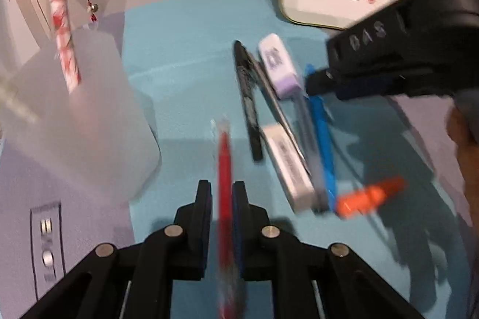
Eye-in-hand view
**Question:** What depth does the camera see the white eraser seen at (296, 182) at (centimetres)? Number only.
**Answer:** 13.5

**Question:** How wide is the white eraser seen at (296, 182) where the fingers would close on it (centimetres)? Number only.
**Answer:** 1.8

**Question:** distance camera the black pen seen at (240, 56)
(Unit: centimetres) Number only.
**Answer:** 20.8

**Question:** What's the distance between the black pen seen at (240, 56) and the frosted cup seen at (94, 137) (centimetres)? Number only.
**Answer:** 15.9

